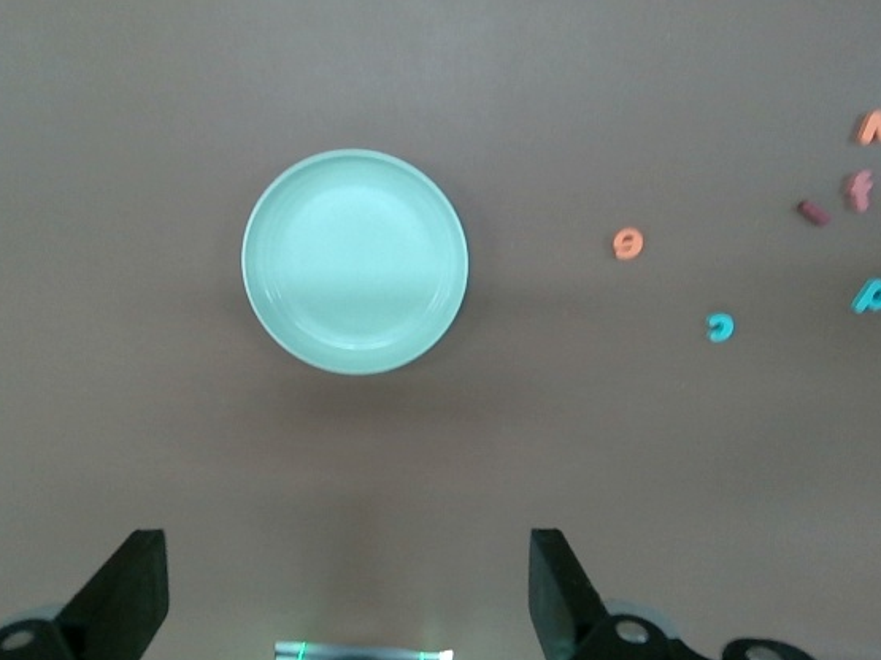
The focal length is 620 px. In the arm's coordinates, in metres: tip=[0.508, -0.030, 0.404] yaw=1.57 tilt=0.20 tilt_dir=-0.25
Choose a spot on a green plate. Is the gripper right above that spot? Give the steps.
Green plate: pixel (354, 240)
Going straight down, the gripper lands at: (399, 255)
Gap right in the image: about -0.039 m
Gap up in the image: about 0.014 m
Image right, in the arm's axes = (cos(yaw), sin(yaw)) = (cos(1.57), sin(1.57)) = (0.001, 1.000)
Image up, in the arm's axes = (-sin(yaw), cos(yaw)) = (-1.000, 0.001)
Move = gap right * image right + gap up * image up = -0.039 * (0.001, 1.000) + 0.014 * (-1.000, 0.001) = (-0.014, -0.039) m
New position = tip + move = (0.508, -0.030) + (-0.014, -0.039) = (0.494, -0.069) m
Distance to move = sqrt((-0.014)^2 + (-0.039)^2) = 0.041 m
Lined up (within 0.02 m)? 0.041 >= 0.02, so no
